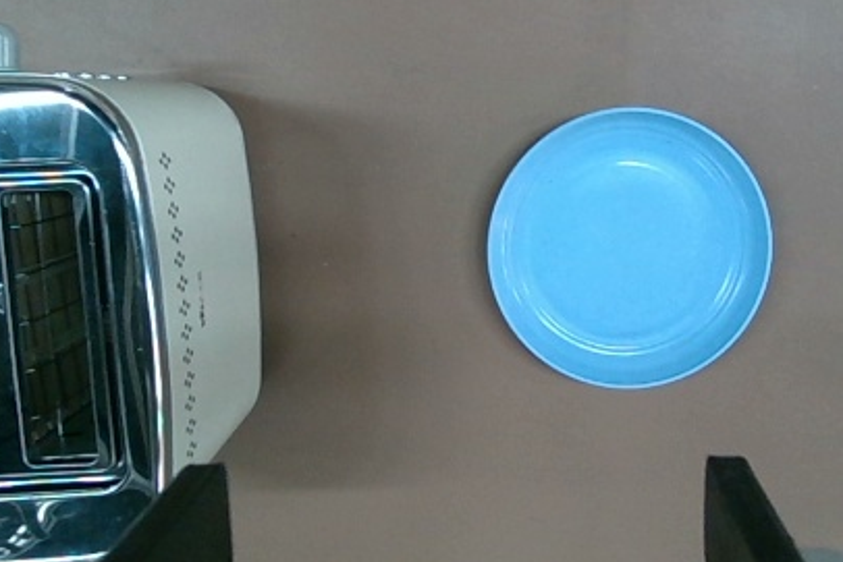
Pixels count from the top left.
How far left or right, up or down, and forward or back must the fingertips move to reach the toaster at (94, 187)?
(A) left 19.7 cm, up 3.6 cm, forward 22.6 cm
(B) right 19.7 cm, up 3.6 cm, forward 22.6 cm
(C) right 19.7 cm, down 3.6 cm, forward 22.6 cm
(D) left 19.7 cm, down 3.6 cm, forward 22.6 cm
A
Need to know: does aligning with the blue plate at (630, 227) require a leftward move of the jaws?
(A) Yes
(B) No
B
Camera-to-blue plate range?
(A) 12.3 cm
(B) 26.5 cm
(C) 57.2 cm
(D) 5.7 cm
C
